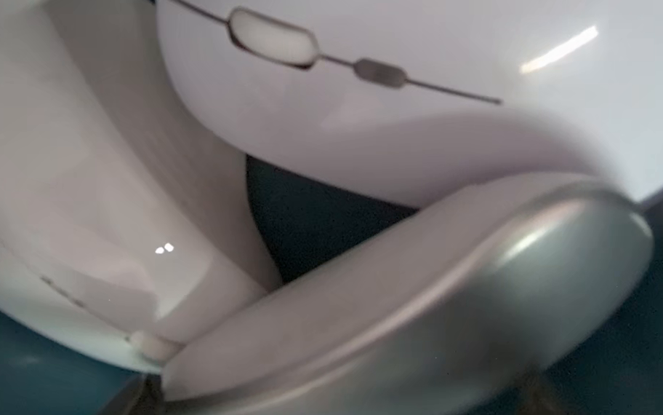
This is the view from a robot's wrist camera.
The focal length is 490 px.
Q: How far is the surface at 650,4 to the surface at 567,13 in centimeters?
A: 1.2
Q: Give me the depth of the surface at 621,64. Report lengths in centimeters.
A: 7.2
Q: What depth does the camera see the surface at 567,13 at in centimeters?
A: 6.7
Q: From the camera, how far is the surface at 211,37 in centimeters?
A: 7.7
